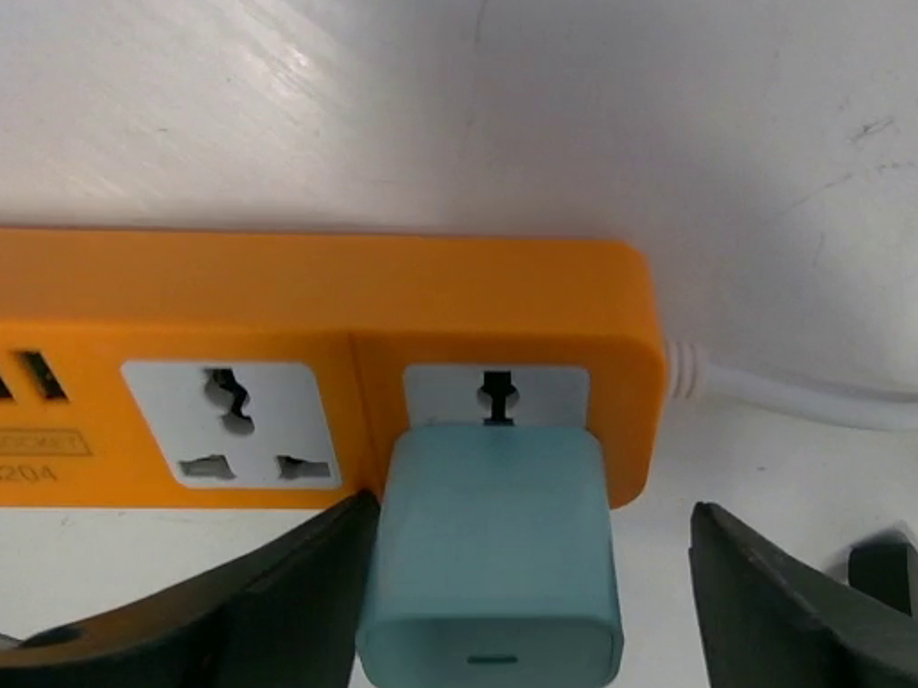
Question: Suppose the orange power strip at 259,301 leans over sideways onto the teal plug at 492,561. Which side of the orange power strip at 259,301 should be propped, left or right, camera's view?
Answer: right

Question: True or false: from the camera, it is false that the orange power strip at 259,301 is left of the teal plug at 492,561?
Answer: false

